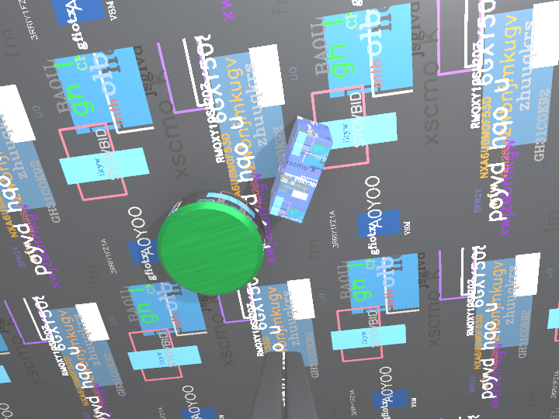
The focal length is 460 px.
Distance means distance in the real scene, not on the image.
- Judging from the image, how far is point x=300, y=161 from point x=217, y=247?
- 10 cm
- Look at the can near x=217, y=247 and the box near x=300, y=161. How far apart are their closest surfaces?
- 2 cm
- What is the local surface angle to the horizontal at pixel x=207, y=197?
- 90 degrees
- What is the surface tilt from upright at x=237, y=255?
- 90 degrees
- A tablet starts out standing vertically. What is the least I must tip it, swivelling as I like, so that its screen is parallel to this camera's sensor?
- 66 degrees
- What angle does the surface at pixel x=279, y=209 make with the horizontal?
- 0 degrees
